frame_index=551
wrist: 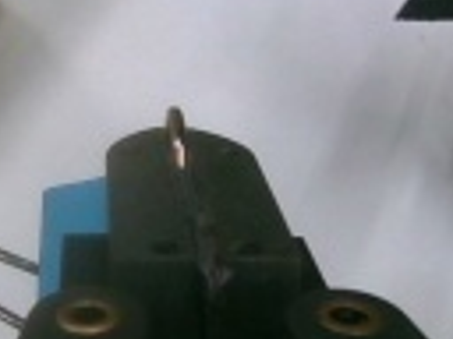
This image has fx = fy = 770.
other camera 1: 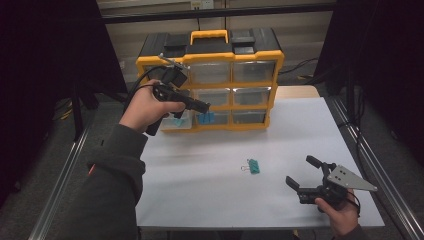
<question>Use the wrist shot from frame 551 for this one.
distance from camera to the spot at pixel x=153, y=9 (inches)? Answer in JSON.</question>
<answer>{"value_in": 18.0}</answer>
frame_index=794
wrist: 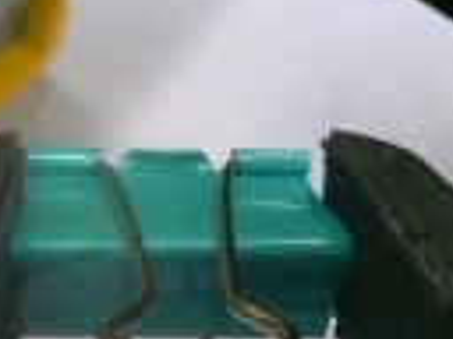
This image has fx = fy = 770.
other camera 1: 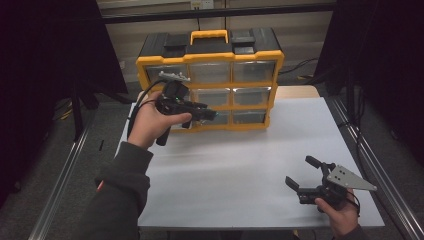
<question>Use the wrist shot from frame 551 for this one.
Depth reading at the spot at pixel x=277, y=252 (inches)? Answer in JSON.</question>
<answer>{"value_in": 3.3}</answer>
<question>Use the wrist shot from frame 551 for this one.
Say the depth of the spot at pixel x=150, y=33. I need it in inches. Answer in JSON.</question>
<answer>{"value_in": 17.6}</answer>
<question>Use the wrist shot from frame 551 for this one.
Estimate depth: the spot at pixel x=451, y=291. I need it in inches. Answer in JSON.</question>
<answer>{"value_in": 17.9}</answer>
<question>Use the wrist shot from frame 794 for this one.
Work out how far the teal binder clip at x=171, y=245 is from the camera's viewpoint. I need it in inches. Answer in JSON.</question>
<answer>{"value_in": 3.4}</answer>
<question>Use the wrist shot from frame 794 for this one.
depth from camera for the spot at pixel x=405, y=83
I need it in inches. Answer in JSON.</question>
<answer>{"value_in": 20.4}</answer>
